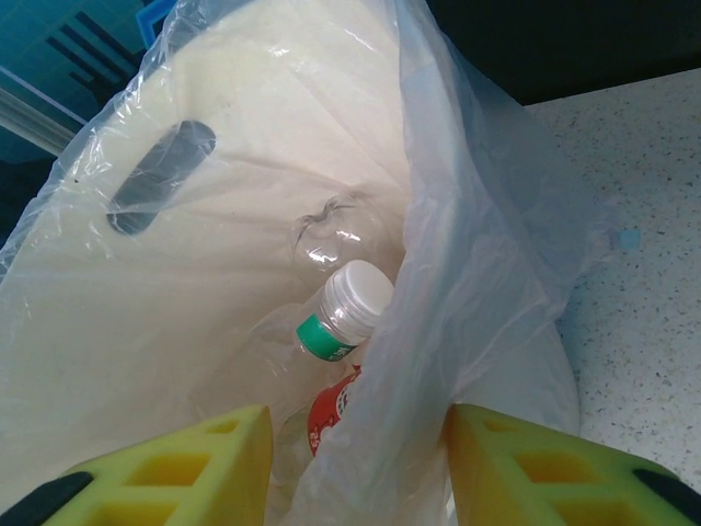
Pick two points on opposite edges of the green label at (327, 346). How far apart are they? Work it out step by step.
Real size ≈ 2.9 cm
Edge pixels: (302, 324), (342, 358)
Apparent size = √((342 − 302)² + (358 − 324)²) = 52 px
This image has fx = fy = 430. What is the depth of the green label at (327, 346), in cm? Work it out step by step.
Distance from the camera = focal length × real size / apparent size = 430 × 2.9 / 52 = 24.0 cm
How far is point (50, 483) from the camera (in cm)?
6.1
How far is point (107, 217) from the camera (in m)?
0.26
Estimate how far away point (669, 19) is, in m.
0.35
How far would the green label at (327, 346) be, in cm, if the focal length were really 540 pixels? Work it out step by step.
Distance from the camera = focal length × real size / apparent size = 540 × 2.9 / 52 = 30.1 cm
